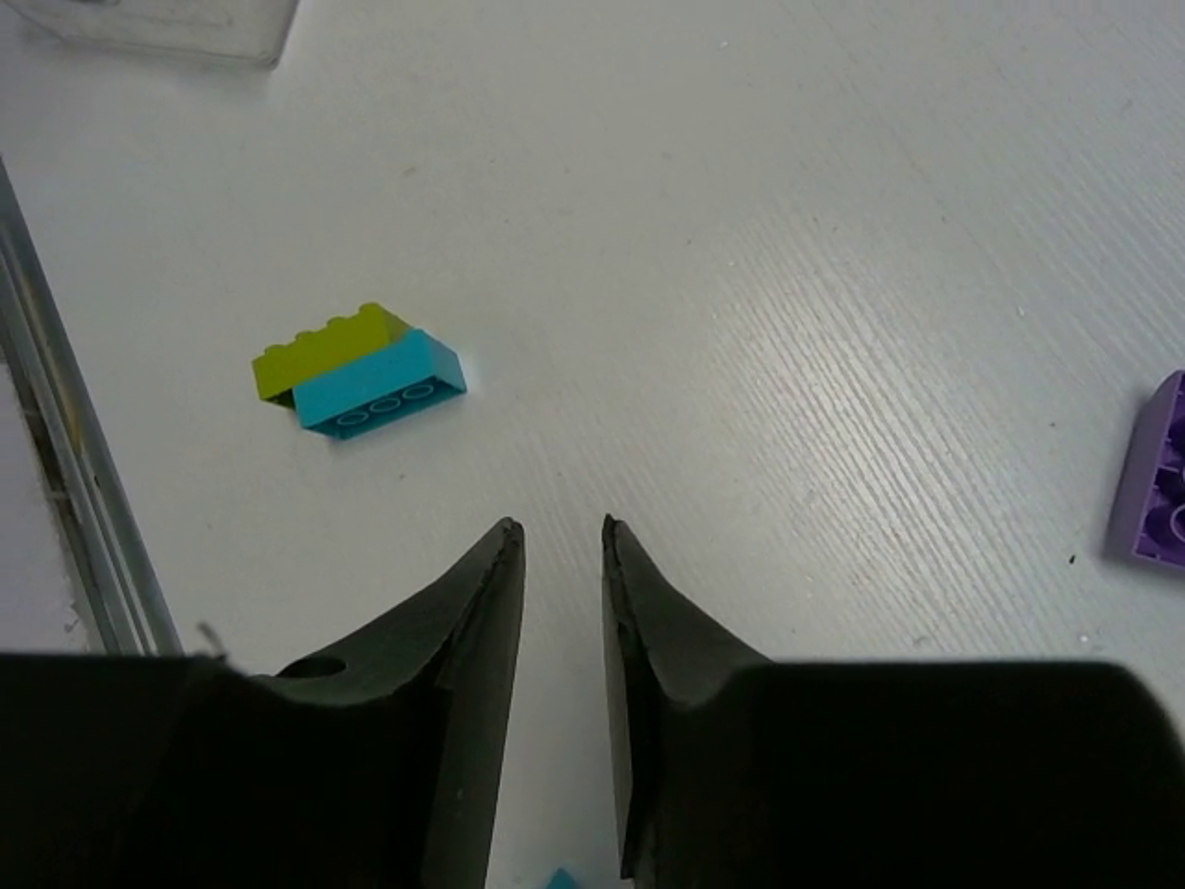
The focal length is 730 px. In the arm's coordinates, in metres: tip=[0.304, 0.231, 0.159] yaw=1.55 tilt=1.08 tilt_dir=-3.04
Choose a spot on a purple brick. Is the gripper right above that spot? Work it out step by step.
Purple brick: pixel (1150, 500)
Going straight down, the gripper lands at: (658, 562)
Offset right in the picture ≈ 0.165 m
Offset up in the picture ≈ 0.019 m
Picture right, in the arm's axes = (cos(yaw), sin(yaw)) = (cos(1.55), sin(1.55)) = (0.021, 1.000)
Picture up, in the arm's axes = (-sin(yaw), cos(yaw)) = (-1.000, 0.021)
Move = offset right * picture right + offset up * picture up = 0.165 * (0.021, 1.000) + 0.019 * (-1.000, 0.021) = (-0.016, 0.165) m
Goal = tip + move = (0.304, 0.231) + (-0.016, 0.165) = (0.288, 0.396) m
Length of the move = sqrt((-0.016)^2 + 0.165^2) = 0.166 m
Lined up (within 0.02 m)? 0.166 >= 0.02, so no
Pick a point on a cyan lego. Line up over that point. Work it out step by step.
Cyan lego: pixel (404, 378)
Going straight down, the gripper lands at: (658, 562)
Offset right in the picture ≈ -0.097 m
Offset up in the picture ≈ 0.071 m
Picture right, in the arm's axes = (cos(yaw), sin(yaw)) = (cos(1.55), sin(1.55)) = (0.021, 1.000)
Picture up, in the arm's axes = (-sin(yaw), cos(yaw)) = (-1.000, 0.021)
Move = offset right * picture right + offset up * picture up = -0.097 * (0.021, 1.000) + 0.071 * (-1.000, 0.021) = (-0.073, -0.096) m
Goal = tip + move = (0.304, 0.231) + (-0.073, -0.096) = (0.231, 0.135) m
Length of the move = sqrt((-0.073)^2 + (-0.096)^2) = 0.121 m
Already lined up (within 0.02 m)? 0.121 >= 0.02, so no
